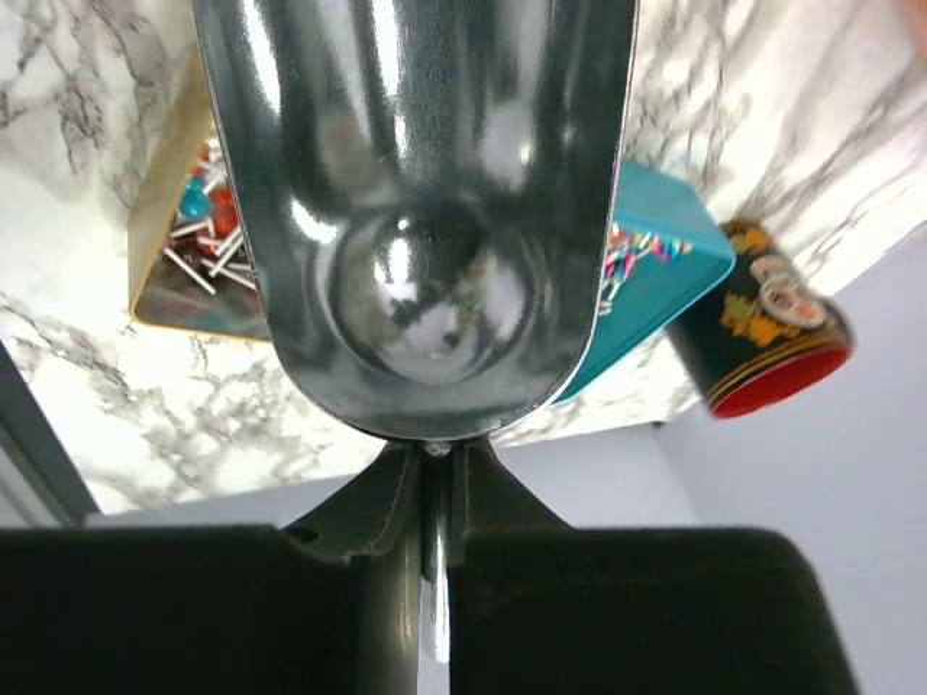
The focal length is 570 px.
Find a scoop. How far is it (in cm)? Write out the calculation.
Position in the image: (420, 145)
Edge pixels: (242, 220), (607, 220)
Span in pixels = 607 - 242 = 365 px
Real span ≈ 5.8 cm
Distance from the camera = focal length * real span / span in pixels = 570 * 5.8 / 365 = 9.1 cm
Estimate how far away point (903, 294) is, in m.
0.55
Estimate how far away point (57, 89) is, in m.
0.20
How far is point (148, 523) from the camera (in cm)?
58.9
